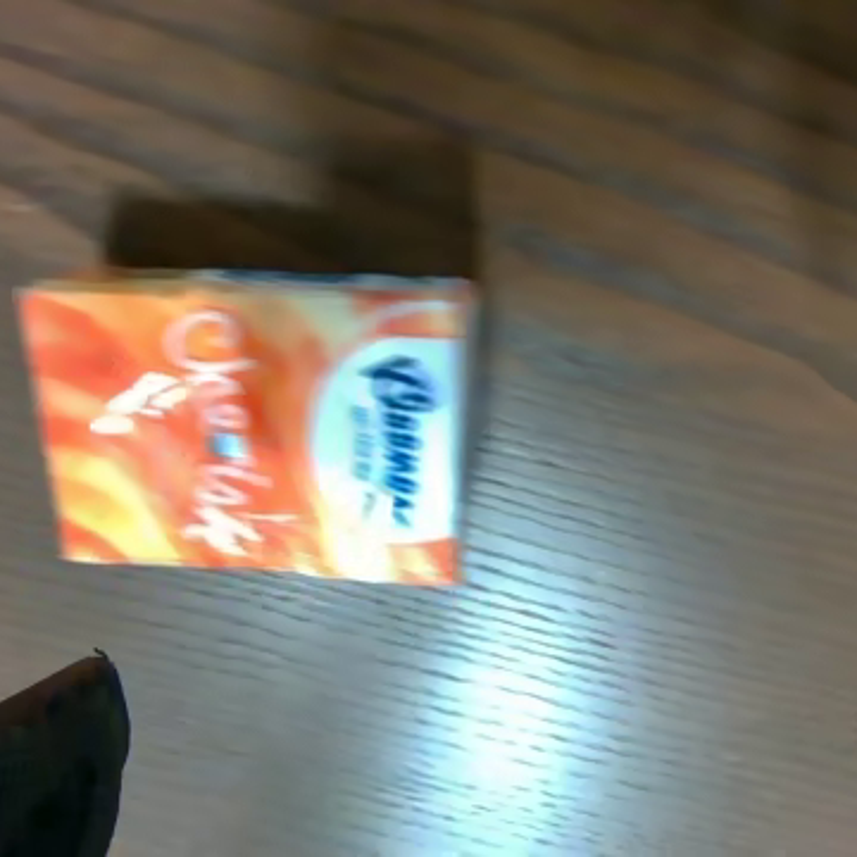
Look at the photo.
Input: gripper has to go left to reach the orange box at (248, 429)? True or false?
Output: true
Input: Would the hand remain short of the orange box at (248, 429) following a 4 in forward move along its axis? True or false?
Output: false
